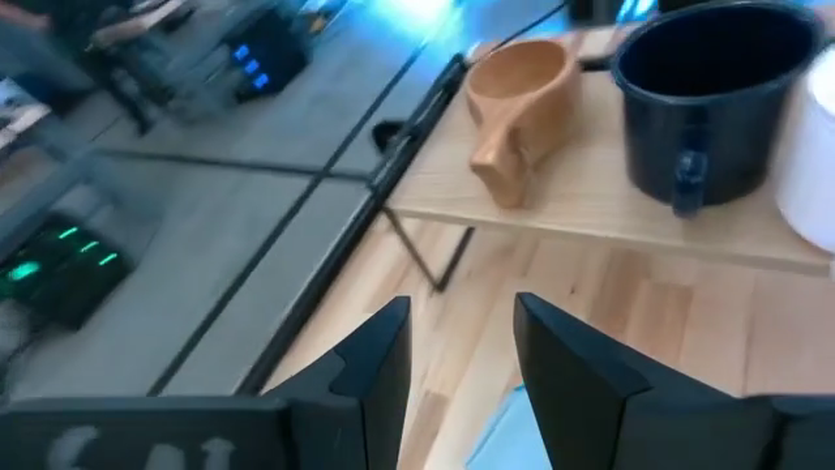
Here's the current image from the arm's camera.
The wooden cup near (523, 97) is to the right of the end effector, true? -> yes
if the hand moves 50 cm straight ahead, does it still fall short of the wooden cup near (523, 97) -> no
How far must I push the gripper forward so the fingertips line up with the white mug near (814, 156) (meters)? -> 0.105 m ahead.
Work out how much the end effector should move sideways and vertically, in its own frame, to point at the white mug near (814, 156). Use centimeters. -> Move the gripper 17.7 cm right and 2.5 cm up.
